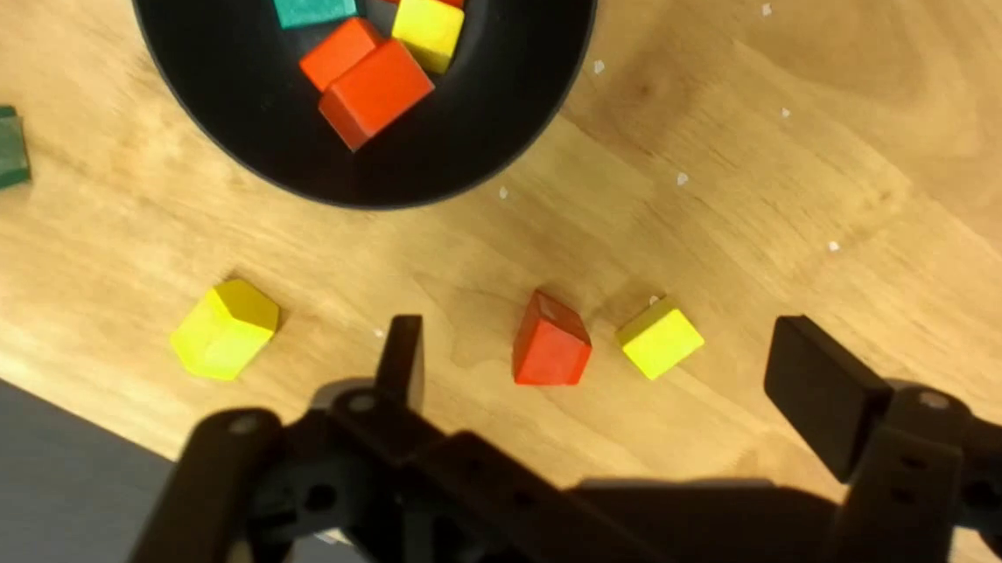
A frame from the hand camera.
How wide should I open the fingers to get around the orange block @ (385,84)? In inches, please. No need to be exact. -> 1
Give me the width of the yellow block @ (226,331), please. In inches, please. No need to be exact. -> 2
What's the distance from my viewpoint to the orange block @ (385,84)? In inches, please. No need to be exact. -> 10
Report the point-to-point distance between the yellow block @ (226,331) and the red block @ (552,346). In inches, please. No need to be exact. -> 6
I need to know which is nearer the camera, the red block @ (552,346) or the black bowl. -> black bowl
